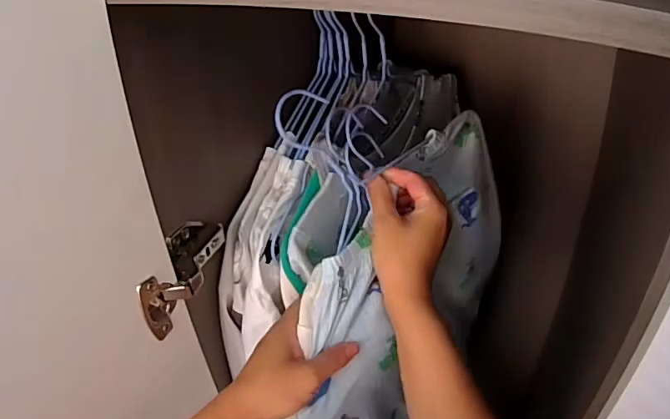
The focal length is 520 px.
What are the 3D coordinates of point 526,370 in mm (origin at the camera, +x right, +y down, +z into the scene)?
(410, 352, 1017)

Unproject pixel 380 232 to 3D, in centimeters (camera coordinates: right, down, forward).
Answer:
(4.0, 2.1, 45.8)

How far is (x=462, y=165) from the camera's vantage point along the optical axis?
56.2 centimetres

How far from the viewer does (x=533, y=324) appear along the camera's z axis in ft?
3.142

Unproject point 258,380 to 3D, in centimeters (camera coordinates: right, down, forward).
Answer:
(-5.8, 13.3, 38.1)

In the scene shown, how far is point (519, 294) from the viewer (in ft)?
3.043

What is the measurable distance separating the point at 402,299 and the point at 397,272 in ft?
0.080

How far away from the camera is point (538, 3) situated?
0.173 m

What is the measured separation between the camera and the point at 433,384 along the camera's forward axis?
393mm

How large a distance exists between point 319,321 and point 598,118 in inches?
21.53

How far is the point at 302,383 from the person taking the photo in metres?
0.389

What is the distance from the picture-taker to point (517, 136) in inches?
29.54

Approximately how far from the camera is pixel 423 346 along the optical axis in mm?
407

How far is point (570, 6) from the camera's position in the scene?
6.61 inches
